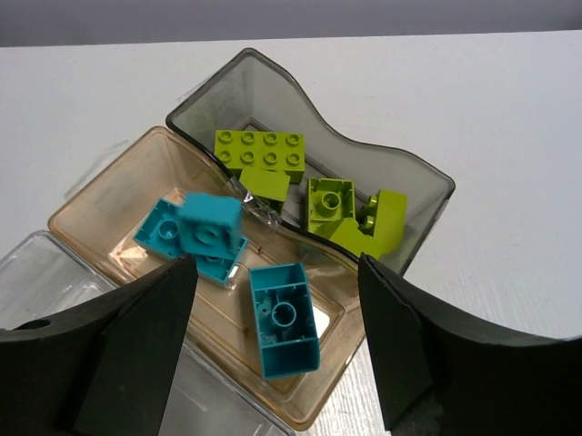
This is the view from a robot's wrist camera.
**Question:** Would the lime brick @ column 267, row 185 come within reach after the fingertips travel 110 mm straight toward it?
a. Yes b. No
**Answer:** a

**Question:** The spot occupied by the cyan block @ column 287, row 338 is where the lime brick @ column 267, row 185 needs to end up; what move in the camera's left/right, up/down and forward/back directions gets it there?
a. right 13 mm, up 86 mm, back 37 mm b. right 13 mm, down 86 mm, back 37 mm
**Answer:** b

